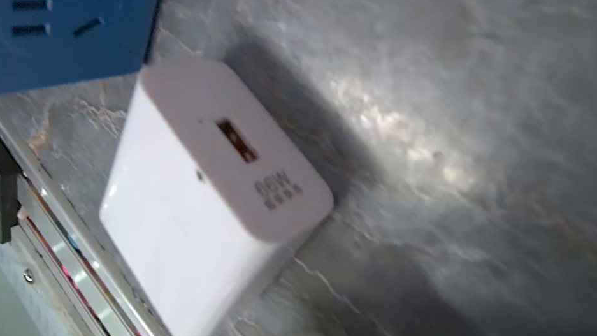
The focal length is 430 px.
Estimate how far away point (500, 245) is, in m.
0.08
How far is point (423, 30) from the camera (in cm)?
7.7
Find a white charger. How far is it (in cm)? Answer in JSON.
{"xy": [216, 197], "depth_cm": 8.5}
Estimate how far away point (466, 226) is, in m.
0.08
